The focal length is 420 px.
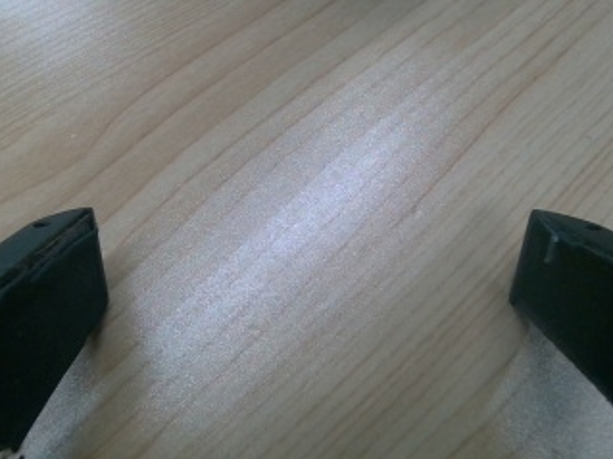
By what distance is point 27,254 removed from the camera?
0.061 metres

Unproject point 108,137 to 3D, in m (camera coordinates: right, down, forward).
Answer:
(-0.054, -0.025, 0.109)

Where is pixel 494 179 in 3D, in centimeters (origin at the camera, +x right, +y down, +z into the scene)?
(4.9, -1.3, 11.1)

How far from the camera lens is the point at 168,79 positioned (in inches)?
4.64

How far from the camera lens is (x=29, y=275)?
0.060 meters

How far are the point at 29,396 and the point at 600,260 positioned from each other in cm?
9.0

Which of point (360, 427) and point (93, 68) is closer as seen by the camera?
point (360, 427)

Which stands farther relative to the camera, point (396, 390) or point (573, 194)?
point (573, 194)

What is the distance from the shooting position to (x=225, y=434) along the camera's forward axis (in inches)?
3.28

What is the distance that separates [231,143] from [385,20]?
66 millimetres

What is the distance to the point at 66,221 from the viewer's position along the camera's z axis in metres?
0.072

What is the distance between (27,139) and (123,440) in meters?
0.081

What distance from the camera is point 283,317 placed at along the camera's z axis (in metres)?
0.093

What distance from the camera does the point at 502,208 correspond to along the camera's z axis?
10.8 cm

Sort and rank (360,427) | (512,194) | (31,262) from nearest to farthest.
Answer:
1. (31,262)
2. (360,427)
3. (512,194)

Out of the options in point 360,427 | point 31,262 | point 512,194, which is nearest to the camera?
point 31,262

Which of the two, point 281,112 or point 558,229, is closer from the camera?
point 558,229

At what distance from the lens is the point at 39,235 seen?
0.067 metres

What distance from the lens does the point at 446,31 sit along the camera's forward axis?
0.431 feet

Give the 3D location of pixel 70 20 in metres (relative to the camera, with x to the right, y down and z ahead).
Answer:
(-0.074, -0.065, 0.124)

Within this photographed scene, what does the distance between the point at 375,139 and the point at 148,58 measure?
0.233ft

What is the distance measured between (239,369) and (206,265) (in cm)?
2.5

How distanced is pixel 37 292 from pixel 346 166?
0.249 ft
